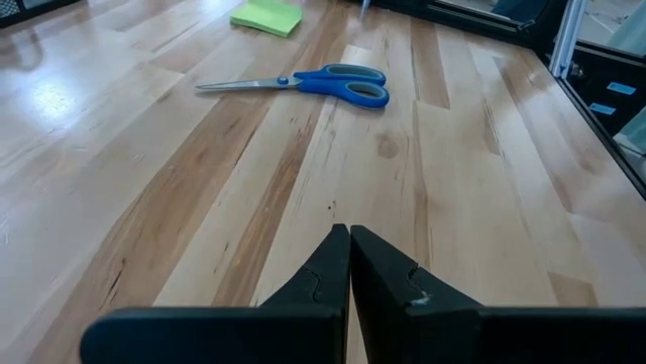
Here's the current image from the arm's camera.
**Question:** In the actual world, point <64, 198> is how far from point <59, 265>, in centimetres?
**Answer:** Around 4.7cm.

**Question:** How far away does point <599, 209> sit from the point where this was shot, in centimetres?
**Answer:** Around 28.1cm.

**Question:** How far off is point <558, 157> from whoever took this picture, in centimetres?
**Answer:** Around 33.0cm.

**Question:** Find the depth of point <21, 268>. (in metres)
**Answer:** Around 0.158m.

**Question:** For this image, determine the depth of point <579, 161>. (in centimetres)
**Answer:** Around 33.3cm.

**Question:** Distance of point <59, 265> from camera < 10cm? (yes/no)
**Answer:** No.

